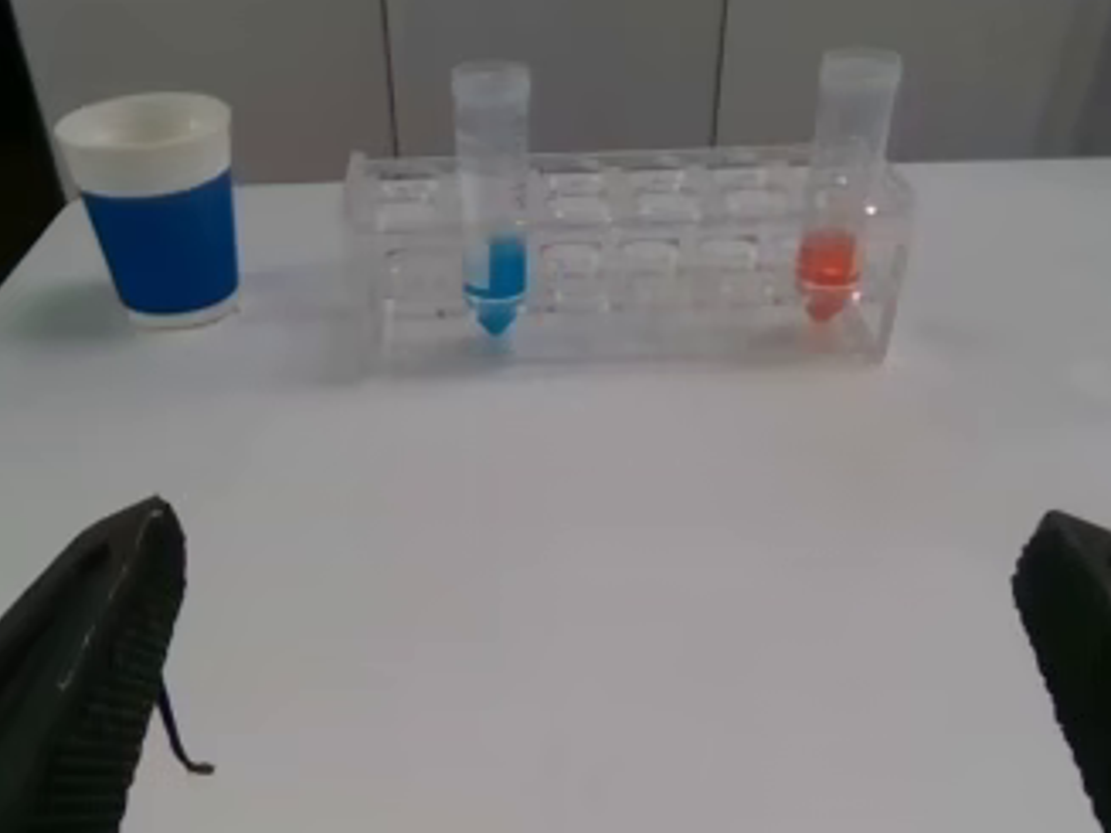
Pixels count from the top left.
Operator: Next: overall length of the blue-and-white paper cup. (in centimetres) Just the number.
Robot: 10.6
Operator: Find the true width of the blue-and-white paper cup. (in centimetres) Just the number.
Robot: 6.3
